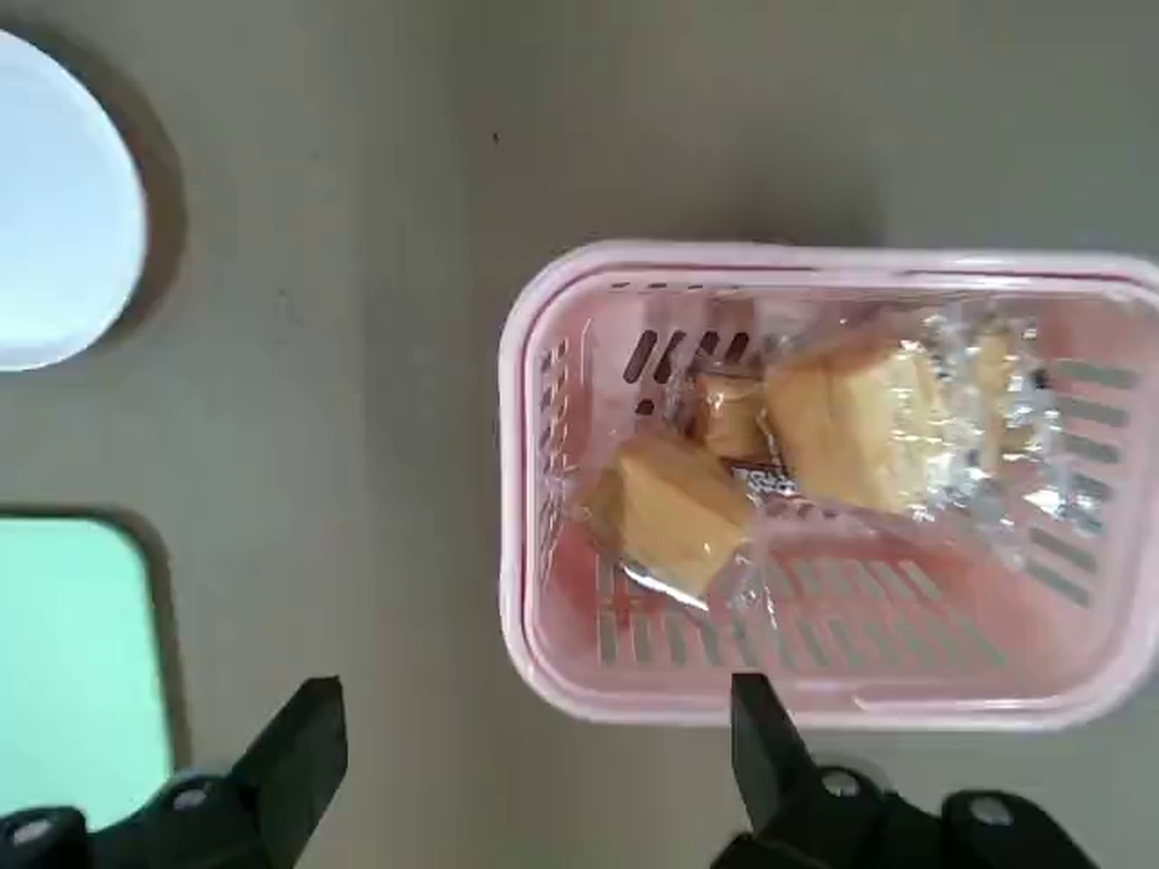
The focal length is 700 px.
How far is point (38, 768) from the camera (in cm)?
48.2
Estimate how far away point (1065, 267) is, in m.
0.26
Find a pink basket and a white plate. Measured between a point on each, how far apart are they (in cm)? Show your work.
Pink basket: at (895, 634), depth ≈ 35.5 cm
White plate: at (75, 225), depth ≈ 40.0 cm
Offset in the image plane ≈ 50.3 cm
Depth offset = 40.0 − 35.5 = 4.5 cm
Total distance = √(offset in the image plane² + depth offset²) = √(50.3² + 4.5²) = 50.5 cm
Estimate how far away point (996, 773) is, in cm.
47.7
